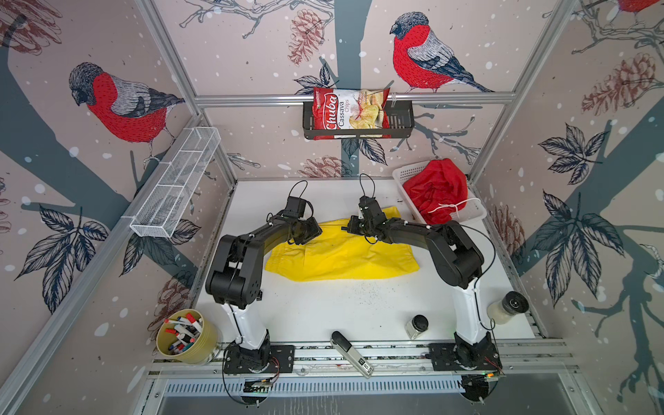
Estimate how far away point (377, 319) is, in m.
0.82
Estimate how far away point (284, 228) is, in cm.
68.1
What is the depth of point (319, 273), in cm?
89.8
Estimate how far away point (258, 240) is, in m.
0.54
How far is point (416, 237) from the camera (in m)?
0.65
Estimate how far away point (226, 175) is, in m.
1.23
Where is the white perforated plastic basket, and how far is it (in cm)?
(403, 172), 115.4 cm
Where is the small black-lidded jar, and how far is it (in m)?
(414, 328), 0.717 m
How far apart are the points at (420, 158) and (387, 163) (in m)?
0.16
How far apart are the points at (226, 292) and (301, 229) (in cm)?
36.9
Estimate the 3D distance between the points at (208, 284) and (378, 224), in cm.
51.0
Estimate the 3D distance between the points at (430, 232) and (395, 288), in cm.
36.9
